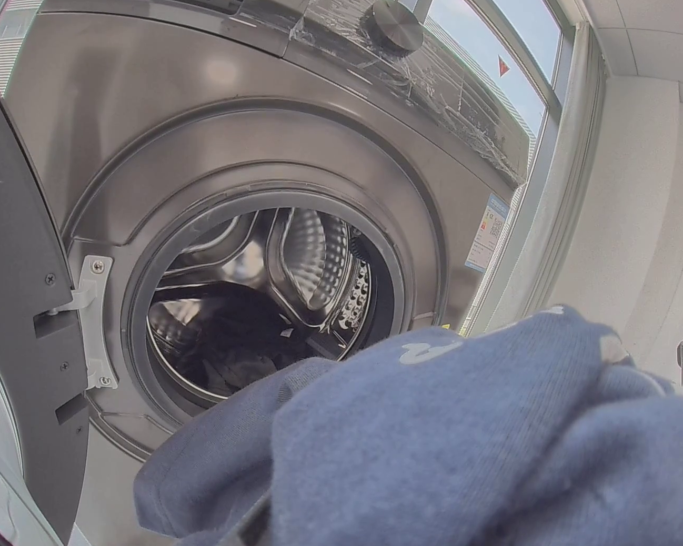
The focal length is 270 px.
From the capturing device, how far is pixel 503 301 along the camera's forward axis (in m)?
1.74

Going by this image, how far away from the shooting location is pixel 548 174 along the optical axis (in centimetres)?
155.7

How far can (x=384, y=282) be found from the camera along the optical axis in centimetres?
33.3

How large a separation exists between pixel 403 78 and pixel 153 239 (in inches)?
10.24

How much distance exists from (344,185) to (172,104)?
16.0 centimetres

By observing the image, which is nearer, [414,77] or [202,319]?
[414,77]

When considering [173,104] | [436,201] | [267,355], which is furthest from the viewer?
[267,355]

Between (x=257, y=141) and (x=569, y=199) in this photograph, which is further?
(x=569, y=199)

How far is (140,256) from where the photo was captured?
191 millimetres

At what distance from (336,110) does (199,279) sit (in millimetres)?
404

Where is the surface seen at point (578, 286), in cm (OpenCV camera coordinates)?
(195.2, 6.3, 179.5)

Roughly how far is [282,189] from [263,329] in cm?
38.7

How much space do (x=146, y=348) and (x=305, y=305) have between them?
423 millimetres

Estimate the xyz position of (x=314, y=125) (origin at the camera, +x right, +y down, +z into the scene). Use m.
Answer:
(-0.023, -0.127, 0.222)

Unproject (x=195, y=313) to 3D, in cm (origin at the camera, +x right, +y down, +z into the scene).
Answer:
(-29.4, 7.7, 50.6)

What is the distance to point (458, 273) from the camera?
36.7cm

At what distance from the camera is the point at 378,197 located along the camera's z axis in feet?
0.91

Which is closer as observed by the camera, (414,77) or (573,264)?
(414,77)

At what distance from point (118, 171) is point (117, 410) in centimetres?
23.1

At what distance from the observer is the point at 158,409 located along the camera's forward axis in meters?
0.23

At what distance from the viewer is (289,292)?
1.928 ft

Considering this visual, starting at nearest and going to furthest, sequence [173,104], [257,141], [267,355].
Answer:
[173,104], [257,141], [267,355]

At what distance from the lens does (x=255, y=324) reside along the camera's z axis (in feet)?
1.79
